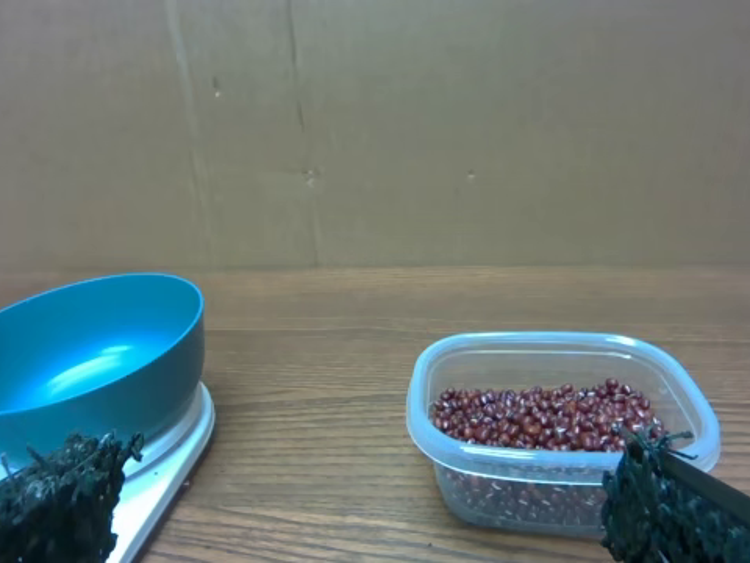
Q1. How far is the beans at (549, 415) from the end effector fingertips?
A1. 245 mm.

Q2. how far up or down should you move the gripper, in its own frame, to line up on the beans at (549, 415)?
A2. Down: 133 mm.

